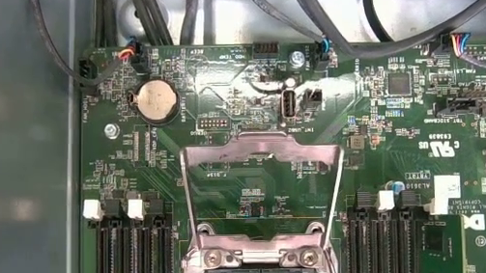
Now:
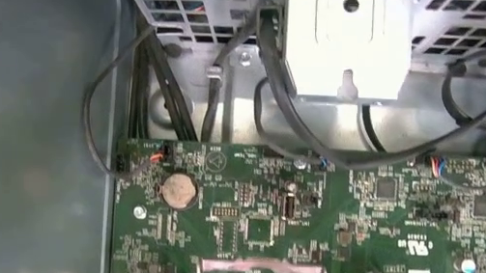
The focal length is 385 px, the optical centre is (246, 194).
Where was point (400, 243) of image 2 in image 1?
[421, 145]
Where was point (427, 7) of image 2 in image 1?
out of view
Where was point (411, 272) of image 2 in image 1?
[437, 178]
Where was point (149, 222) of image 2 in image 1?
[123, 142]
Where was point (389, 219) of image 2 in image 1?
[406, 118]
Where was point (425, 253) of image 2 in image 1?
[451, 154]
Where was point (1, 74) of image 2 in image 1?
out of view
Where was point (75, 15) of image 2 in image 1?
out of view
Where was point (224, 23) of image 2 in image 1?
out of view
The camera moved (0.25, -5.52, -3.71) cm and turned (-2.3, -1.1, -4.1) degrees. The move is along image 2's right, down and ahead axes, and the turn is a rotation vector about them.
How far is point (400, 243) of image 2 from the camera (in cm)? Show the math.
Same point in image 1: (421, 145)
Lens distortion: small
Without the rotation = (421, 145) rotated by (2.3, 1.1, 4.1) degrees = (435, 142)
Shift in y = 142 - 243 = -101 px
Pixels from centre = 142 - 194 = -52 px
Depth = (focal length · move down - pixels from centre · move ahead) / shift = (385 · (-5.52) - (-52) · (-3.71)) / (-101) = (-2125.2 - 192.92) / (-101) = -2318.12 / (-101) = 23.0 cm
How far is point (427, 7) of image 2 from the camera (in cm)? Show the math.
Same point in image 1: out of view, so can't triangulate
Depth by eye ≈ 17.9 cm
